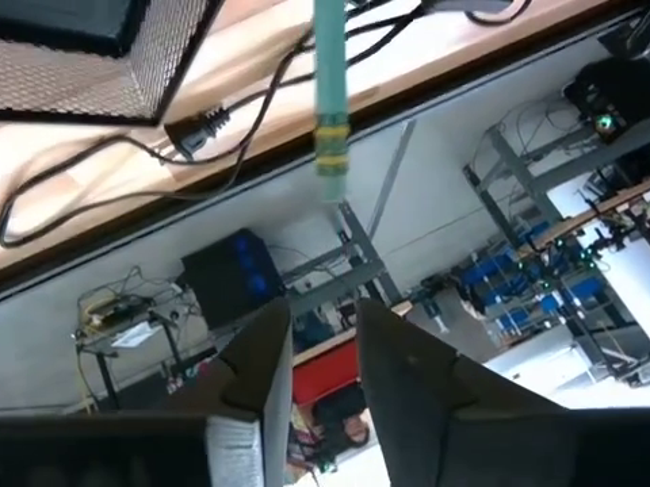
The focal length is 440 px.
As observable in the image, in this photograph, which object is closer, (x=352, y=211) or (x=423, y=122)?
(x=423, y=122)

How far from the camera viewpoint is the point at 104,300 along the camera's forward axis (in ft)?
8.197

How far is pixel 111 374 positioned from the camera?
344.5cm

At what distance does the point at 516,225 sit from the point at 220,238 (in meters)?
2.463

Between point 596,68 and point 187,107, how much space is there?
3429 millimetres

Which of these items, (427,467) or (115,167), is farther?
(115,167)

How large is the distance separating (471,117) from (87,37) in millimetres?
2871

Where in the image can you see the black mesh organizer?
[23,56]

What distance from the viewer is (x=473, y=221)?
4.457 metres

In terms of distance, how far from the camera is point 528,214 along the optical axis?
3.806 metres

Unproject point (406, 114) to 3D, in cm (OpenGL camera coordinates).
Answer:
(6.7, 10.7, -36.8)

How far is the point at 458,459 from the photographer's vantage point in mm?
61

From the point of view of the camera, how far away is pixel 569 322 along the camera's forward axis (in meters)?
4.045

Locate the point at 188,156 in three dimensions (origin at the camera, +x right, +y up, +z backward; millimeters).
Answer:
(-86, 55, -271)

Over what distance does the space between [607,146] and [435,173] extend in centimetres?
110.7

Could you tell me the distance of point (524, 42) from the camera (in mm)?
382

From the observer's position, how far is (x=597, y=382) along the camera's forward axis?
408.3 centimetres

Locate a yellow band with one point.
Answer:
(332, 131)

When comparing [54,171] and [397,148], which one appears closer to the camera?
[54,171]
